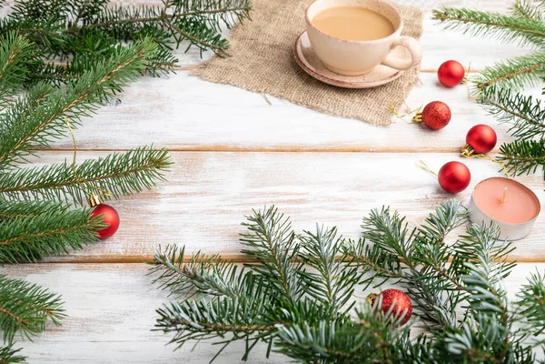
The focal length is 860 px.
estimated width of the shiny red ball ornament at (434, 115): 0.026 m.
the red candle real width: 0.055 m.
the small red ornament ball at (107, 219) real width: 0.026 m.
object width the red christmas bauble at (398, 304): 0.027 m.
